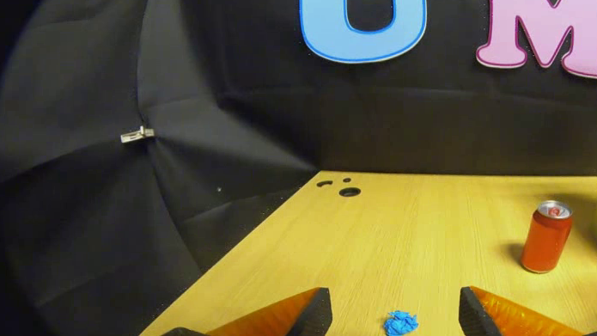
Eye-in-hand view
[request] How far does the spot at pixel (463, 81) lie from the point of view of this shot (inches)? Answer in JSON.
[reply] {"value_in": 19.2}
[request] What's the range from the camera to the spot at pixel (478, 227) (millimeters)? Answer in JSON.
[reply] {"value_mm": 413}
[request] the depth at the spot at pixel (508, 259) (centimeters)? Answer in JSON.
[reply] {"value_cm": 31.4}
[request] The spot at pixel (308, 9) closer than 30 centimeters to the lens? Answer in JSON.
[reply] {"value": false}
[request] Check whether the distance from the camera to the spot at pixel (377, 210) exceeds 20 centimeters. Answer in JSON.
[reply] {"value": true}
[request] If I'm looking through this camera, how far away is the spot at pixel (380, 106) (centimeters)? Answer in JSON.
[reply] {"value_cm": 60.1}
